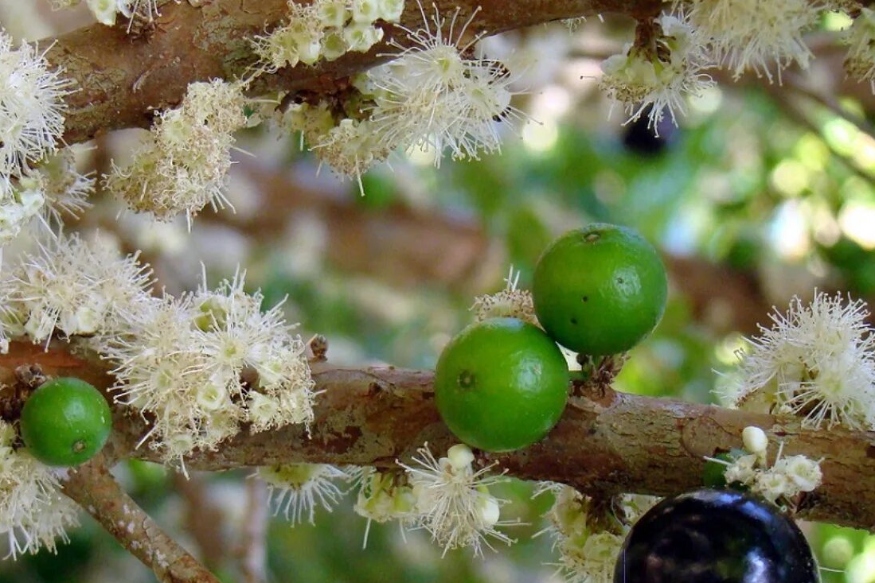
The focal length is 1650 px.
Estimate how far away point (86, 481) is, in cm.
20.8
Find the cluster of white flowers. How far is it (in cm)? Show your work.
Position in the image: (414, 103)
Edge pixels: (304, 138), (509, 74)
Apparent span = sqrt((509 - 304)**2 + (138 - 74)**2) = 215 px
Actual span ~ 2.8 cm
Distance = focal length * actual span / apparent span = 1650 * 2.8 / 215 = 21.5 cm
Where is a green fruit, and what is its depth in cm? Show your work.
Position in the image: (501, 384)
Edge pixels: (443, 420), (559, 348)
Apparent span = sqrt((559 - 443)**2 + (420 - 348)**2) = 137 px
Actual span ~ 1.6 cm
Distance = focal length * actual span / apparent span = 1650 * 1.6 / 137 = 19.3 cm
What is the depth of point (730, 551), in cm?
18.2
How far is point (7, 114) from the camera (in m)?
0.200
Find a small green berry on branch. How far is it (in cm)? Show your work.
Position in the image: (66, 421)
Edge pixels: (23, 441), (107, 402)
Apparent span = sqrt((107 - 23)**2 + (441 - 402)**2) = 93 px
Actual span ~ 1.1 cm
Distance = focal length * actual span / apparent span = 1650 * 1.1 / 93 = 19.5 cm
